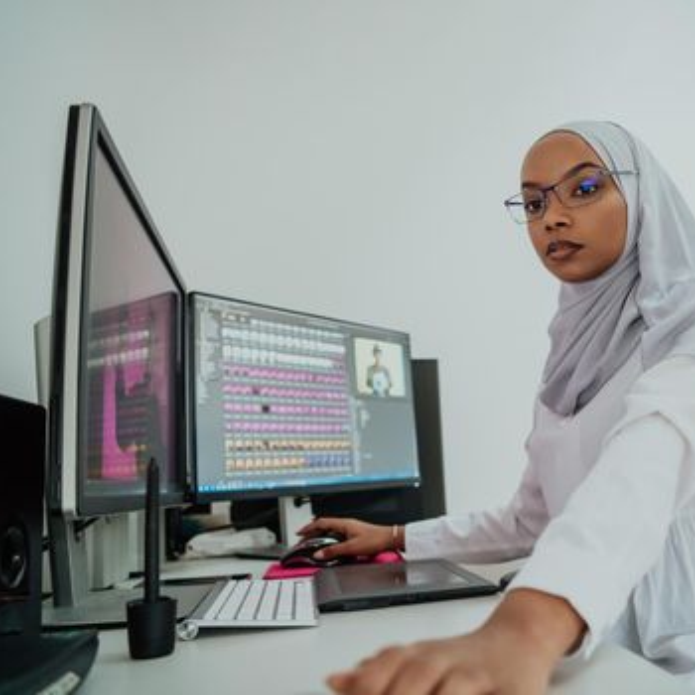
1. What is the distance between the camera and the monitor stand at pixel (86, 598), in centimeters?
117.3 centimeters
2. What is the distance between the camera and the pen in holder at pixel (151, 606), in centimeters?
85.8 centimeters
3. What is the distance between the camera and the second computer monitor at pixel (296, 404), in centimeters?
174.3 centimeters
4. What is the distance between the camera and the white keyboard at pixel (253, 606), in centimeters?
103.0 centimeters
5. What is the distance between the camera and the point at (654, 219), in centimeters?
125.6 centimeters
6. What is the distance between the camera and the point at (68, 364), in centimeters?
95.0 centimeters
